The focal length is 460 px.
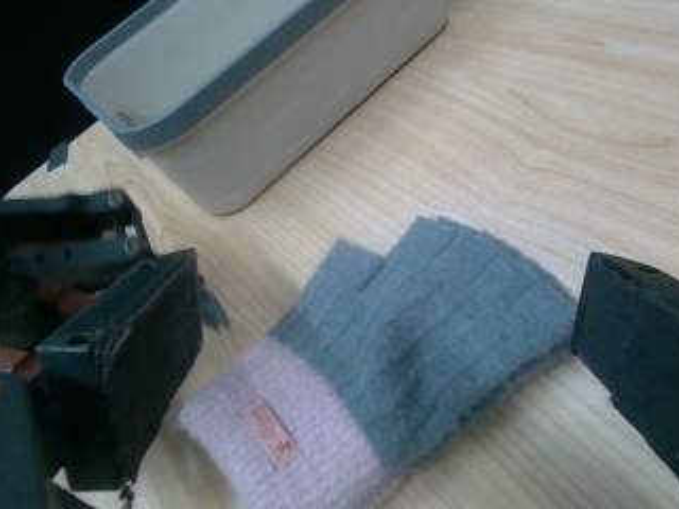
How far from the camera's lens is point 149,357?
7.5 cm

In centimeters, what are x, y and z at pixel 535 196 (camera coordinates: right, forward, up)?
(10.2, 24.0, 3.0)

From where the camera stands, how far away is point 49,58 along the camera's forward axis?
25.08 inches

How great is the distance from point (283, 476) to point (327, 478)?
0.018m

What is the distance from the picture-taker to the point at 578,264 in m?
0.210

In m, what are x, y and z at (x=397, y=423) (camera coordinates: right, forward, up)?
(0.024, 0.186, -0.068)

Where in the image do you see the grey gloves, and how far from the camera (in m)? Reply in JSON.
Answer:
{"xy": [423, 327], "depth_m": 0.209}

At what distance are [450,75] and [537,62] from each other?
2.22 inches

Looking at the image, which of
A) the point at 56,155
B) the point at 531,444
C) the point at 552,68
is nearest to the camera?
the point at 531,444

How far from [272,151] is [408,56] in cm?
13.0

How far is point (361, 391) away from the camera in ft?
0.650

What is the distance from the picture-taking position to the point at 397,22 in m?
0.321

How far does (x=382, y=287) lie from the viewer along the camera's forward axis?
0.230m

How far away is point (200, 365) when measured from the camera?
10.07 inches

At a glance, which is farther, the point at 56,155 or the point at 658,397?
the point at 56,155

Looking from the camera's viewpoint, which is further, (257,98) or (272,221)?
(272,221)

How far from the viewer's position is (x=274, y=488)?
0.584ft

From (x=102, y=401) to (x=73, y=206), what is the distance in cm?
14.1
